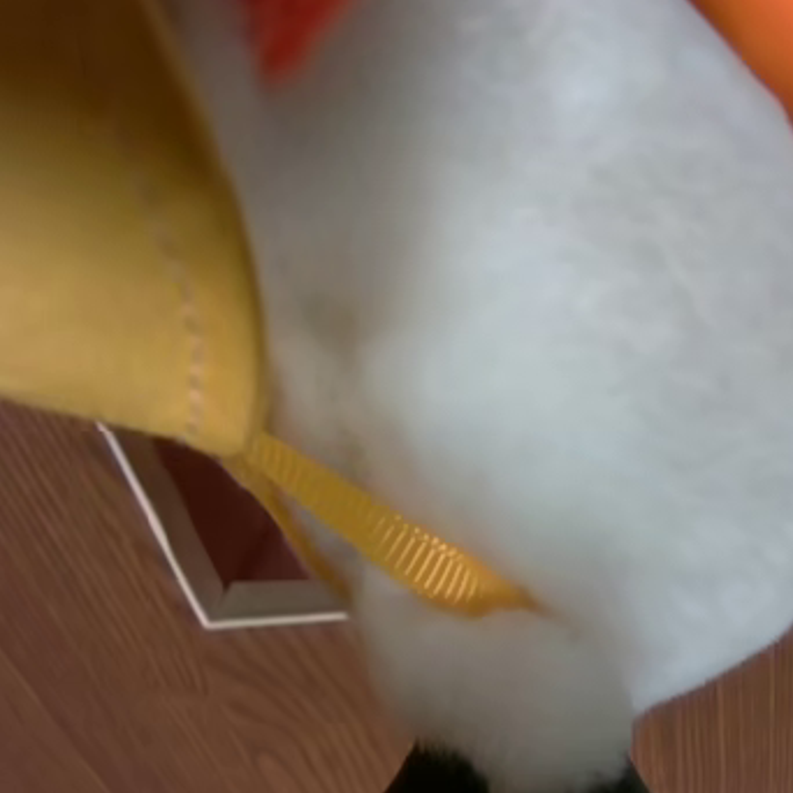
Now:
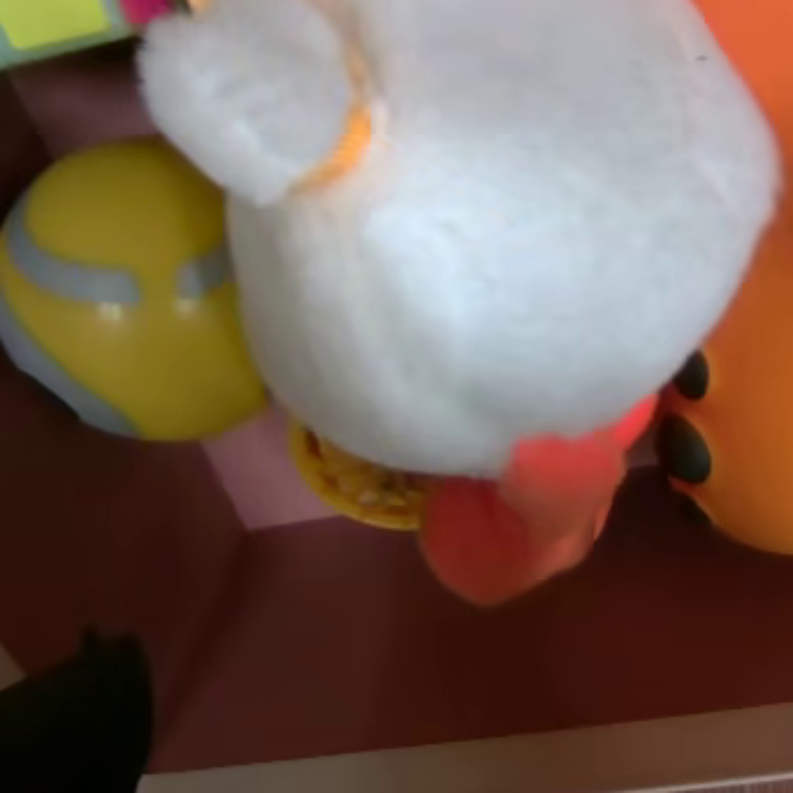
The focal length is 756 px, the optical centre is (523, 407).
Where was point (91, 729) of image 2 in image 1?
on the gripper
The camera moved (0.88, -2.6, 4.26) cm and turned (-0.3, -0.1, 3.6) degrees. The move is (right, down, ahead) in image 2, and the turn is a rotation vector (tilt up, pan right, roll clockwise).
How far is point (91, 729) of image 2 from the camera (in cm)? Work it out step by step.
In image 1: it moves with the camera, so can't triangulate
Depth by eye ≈ 8.2 cm
